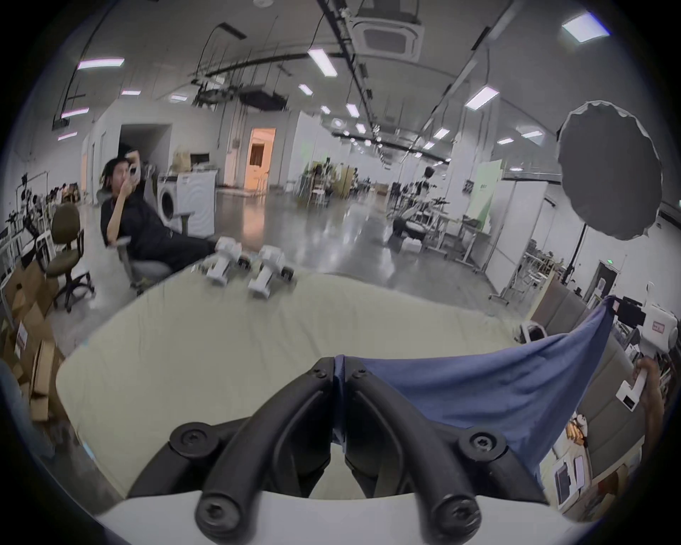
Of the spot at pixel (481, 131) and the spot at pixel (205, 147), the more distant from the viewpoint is the spot at pixel (205, 147).
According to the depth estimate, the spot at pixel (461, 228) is 3.87 meters from the camera.
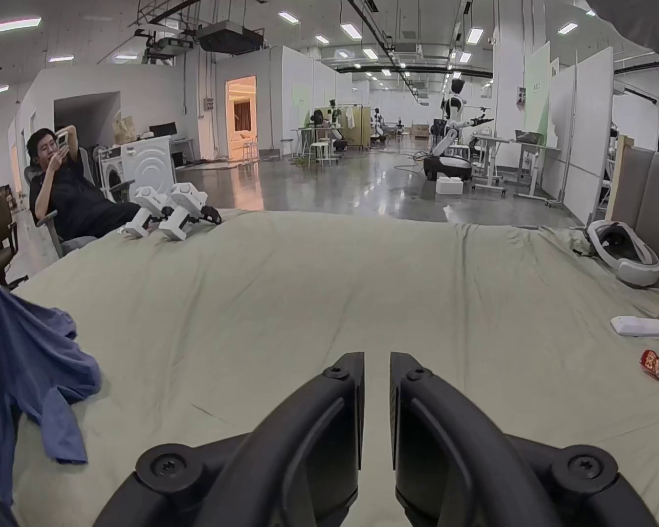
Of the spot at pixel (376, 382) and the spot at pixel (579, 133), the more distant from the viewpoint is the spot at pixel (579, 133).
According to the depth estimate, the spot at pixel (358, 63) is 6.08 meters from the camera.
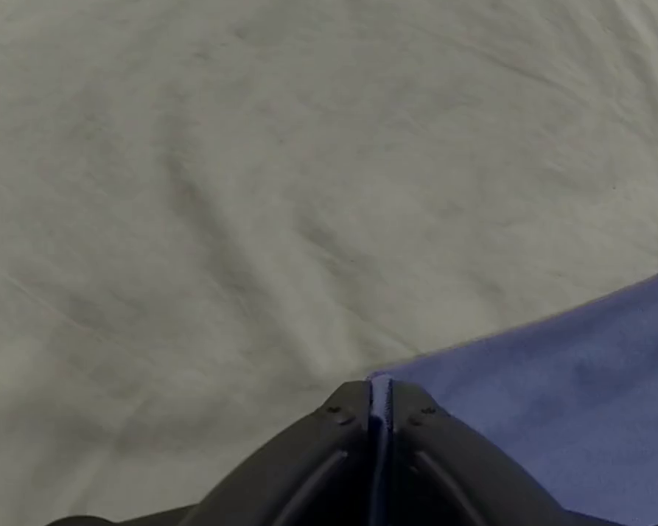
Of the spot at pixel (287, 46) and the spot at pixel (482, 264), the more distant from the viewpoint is the spot at pixel (287, 46).
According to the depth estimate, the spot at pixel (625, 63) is 0.17 meters from the camera.
